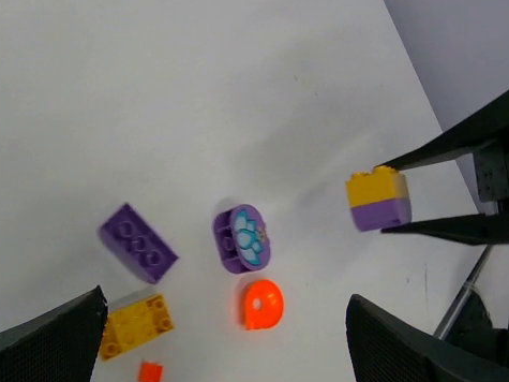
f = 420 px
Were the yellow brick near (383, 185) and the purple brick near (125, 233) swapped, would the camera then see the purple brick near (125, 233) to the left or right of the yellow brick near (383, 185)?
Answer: right
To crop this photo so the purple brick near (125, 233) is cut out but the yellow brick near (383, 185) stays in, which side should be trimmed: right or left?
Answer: left
